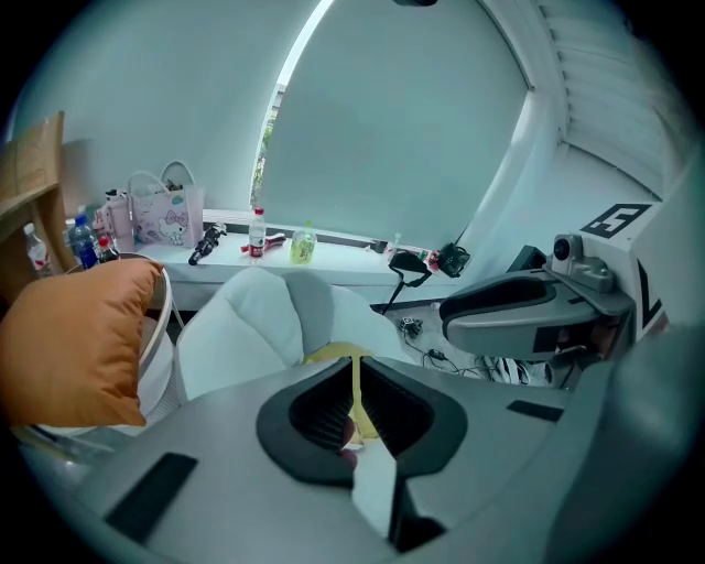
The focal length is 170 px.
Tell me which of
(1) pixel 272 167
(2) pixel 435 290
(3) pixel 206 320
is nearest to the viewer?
(3) pixel 206 320

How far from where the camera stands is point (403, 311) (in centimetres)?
141.8

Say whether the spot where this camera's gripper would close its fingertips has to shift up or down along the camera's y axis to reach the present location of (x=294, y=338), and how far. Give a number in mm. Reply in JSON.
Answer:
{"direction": "down", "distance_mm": 127}

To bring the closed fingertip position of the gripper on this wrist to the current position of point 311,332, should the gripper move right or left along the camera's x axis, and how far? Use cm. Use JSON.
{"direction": "left", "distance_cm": 16.9}

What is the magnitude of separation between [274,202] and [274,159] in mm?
184

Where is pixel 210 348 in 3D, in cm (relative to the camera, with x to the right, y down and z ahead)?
(-24.5, 11.6, 21.9)

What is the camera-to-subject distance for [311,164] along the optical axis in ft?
2.049

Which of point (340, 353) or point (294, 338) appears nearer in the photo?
point (294, 338)

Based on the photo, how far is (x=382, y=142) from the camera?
0.677 m

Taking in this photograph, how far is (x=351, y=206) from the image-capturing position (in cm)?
84.1

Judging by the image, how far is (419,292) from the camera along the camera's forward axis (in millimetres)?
1364

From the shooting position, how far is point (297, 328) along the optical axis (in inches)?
19.95

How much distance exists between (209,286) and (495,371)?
1947mm

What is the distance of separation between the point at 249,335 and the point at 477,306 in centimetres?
39.6

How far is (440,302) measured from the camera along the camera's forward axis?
173.5cm

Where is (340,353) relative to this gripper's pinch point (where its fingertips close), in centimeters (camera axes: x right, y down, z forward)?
(-6.5, 23.1, 50.6)

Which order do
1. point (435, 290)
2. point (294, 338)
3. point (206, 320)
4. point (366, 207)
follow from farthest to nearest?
point (435, 290) > point (366, 207) > point (294, 338) > point (206, 320)

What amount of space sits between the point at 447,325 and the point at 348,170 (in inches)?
32.64

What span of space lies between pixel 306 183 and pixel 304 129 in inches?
9.05

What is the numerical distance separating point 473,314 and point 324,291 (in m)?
0.599

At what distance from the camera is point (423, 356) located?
106.1cm

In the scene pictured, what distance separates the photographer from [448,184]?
102.4cm

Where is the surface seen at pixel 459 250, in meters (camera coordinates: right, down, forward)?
(1.005, -0.286, 1.446)

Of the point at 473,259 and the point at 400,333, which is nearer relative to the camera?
the point at 400,333

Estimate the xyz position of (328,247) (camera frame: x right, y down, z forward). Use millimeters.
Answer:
(-162, -199, 990)

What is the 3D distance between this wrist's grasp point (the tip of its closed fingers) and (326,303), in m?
0.561

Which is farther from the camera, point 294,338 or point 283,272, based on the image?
point 283,272
